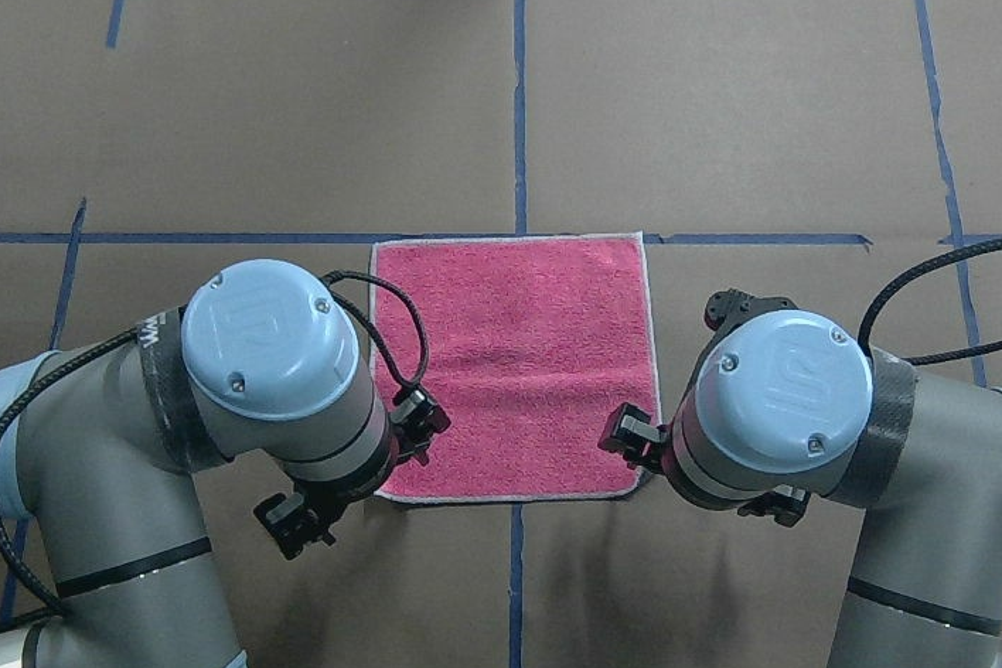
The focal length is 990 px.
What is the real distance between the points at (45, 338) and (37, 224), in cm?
11.6
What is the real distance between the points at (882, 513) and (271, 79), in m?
0.721
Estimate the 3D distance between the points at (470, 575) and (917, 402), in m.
0.422
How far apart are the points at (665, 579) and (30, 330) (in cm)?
58.4
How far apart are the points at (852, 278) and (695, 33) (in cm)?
29.3
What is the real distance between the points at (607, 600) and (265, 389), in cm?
41.3
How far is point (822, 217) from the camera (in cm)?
90.5
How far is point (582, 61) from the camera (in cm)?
97.0
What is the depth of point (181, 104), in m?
0.942
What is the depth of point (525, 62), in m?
0.970
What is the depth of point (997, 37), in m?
0.981
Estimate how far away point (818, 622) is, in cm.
78.3
